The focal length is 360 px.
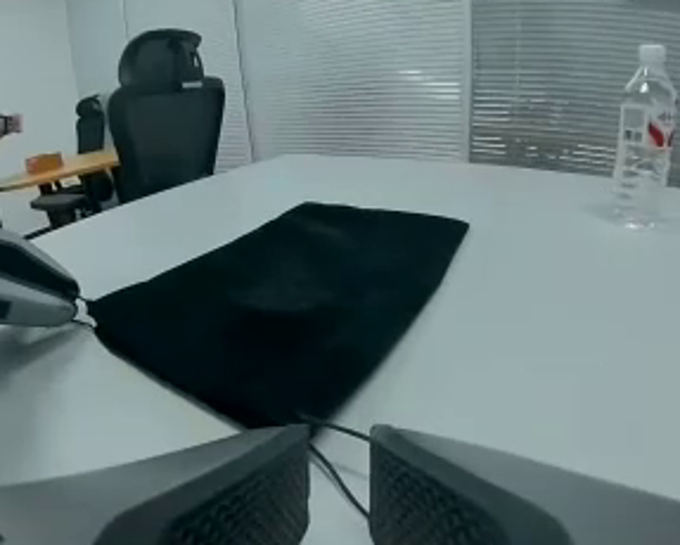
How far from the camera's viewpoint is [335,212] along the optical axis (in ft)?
1.567

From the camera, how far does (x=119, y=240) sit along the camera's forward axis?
1.522 feet

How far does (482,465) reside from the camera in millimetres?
81

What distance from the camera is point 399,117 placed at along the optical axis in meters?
1.283

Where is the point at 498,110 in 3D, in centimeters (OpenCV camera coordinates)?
(54.0, -55.0, 108.5)

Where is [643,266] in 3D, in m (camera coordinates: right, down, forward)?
(0.314, -0.004, 0.303)

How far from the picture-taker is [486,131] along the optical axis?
1.140 metres

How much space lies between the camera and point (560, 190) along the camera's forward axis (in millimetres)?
542

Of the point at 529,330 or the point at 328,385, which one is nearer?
the point at 328,385

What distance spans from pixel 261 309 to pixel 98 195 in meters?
2.614

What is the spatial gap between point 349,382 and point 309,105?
4.916 feet

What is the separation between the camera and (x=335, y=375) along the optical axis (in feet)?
0.687

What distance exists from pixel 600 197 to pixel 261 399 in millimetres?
590

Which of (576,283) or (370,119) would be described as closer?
(576,283)

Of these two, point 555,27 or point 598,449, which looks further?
point 555,27

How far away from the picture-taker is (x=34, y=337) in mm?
269

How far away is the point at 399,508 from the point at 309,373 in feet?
0.408

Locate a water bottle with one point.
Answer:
[648, 138]
